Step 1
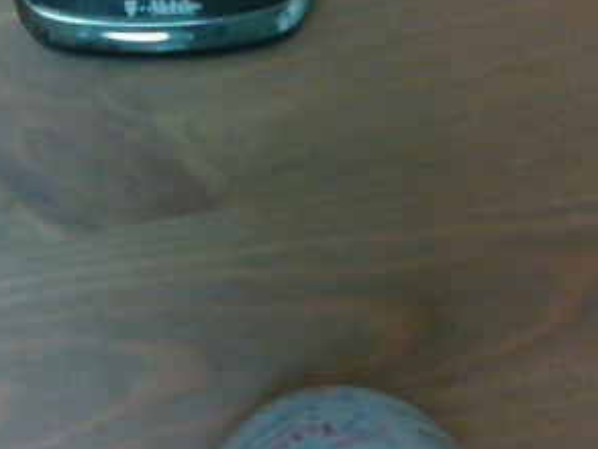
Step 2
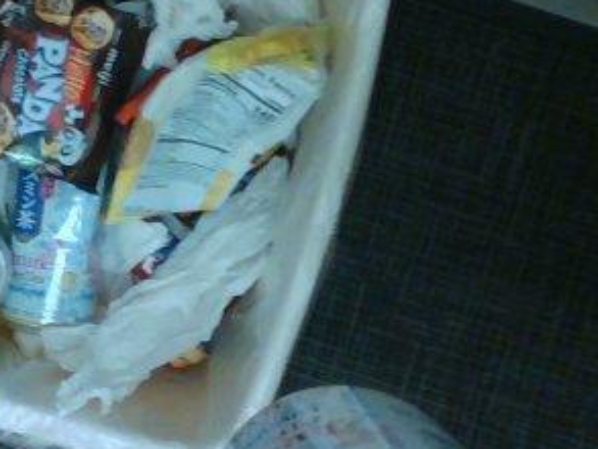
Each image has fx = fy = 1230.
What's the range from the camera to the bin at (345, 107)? 57.8 cm
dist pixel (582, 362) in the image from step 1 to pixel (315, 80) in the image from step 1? 8.0 cm
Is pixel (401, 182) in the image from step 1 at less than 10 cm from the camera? no
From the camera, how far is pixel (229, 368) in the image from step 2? 64.0 cm
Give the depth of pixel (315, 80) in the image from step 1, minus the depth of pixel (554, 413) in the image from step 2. -60.2 cm
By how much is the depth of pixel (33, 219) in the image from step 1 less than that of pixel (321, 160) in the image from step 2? 33.4 cm
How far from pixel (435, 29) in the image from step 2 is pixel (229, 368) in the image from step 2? 29.8 cm
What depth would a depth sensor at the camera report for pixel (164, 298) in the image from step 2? 62.2 cm
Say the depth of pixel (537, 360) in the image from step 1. 26.4 cm
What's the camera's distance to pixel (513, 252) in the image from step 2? 84.3 cm
